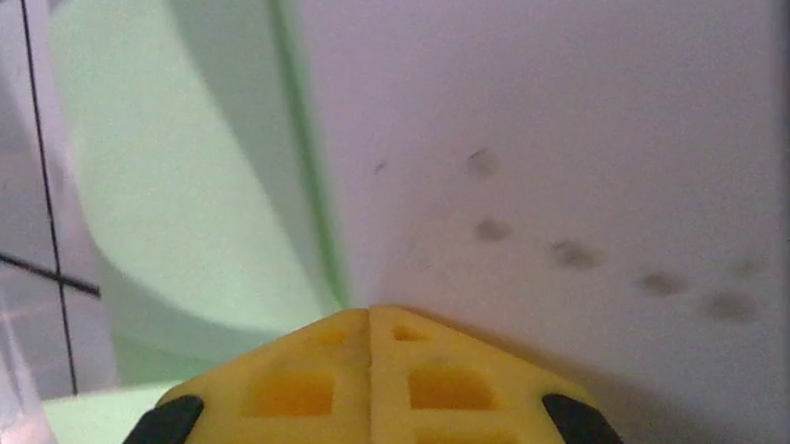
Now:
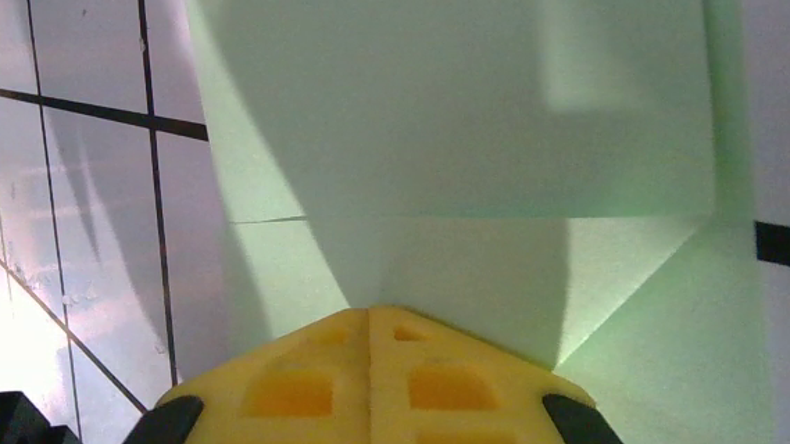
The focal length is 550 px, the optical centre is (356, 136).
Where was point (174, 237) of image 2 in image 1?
[80, 369]
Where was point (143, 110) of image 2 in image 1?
[53, 266]
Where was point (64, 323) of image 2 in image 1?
out of view
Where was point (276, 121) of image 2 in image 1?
[136, 289]
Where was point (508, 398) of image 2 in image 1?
on the gripper
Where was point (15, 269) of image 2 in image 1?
out of view
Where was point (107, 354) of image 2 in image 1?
out of view
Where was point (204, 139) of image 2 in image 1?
[94, 295]
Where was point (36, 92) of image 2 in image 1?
out of view
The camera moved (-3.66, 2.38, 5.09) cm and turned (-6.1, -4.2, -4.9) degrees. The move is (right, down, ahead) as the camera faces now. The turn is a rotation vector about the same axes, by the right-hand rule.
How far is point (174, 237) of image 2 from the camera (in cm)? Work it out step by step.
Same point in image 1: (80, 369)
Lens distortion: small
Without the rotation = (80, 369) rotated by (6.1, 4.2, 4.9) degrees = (122, 276)
Parallax in x = 122 - 174 = -52 px
Pixels from centre = 122 - 356 = -234 px
Depth = (focal length · move right - pixels from centre · move ahead) / parallax = (550 · (-3.66) - (-234) · 5.09) / (-52) = (-2013 - (-1191.06)) / (-52) = -821.94 / (-52) = 15.8 cm
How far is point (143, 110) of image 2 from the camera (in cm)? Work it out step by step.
Same point in image 1: (53, 266)
Lens distortion: small
Without the rotation = (53, 266) rotated by (6.1, 4.2, 4.9) degrees = (101, 179)
Parallax in y = 179 - 110 = 69 px
Pixels from centre = 179 - 136 = 43 px
Depth = (focal length · move down - pixels from centre · move ahead) / parallax = (550 · 2.38 - 43 · 5.09) / 69 = (1309 - 218.87) / 69 = 1090.13 / 69 = 15.8 cm
